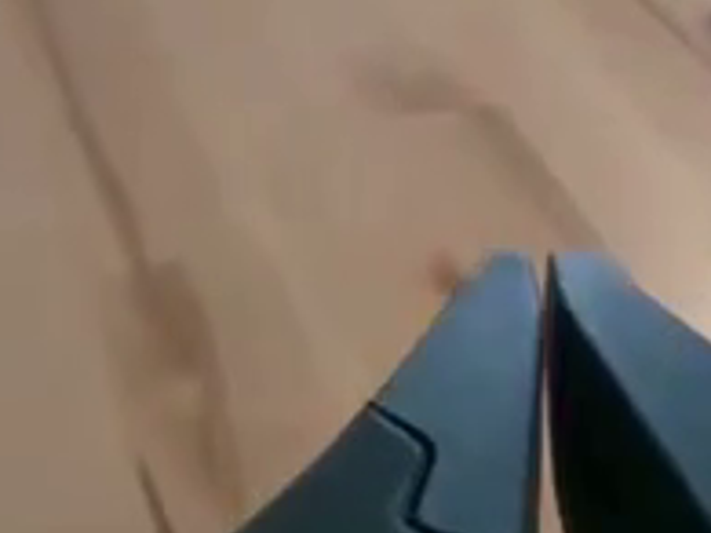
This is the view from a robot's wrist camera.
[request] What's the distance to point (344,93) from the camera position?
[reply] approx. 33.5 cm
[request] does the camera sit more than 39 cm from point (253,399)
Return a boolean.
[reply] false
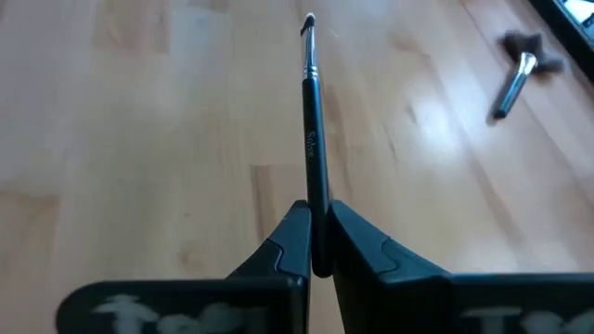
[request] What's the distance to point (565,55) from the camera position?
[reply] approx. 35.7 cm
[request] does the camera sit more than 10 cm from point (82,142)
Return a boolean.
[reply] true
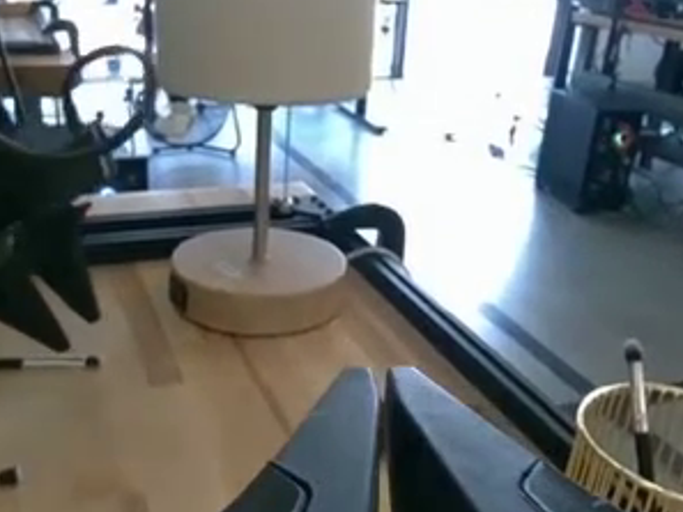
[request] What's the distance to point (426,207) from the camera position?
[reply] approx. 341.4 cm
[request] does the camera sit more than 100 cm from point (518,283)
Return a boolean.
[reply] true
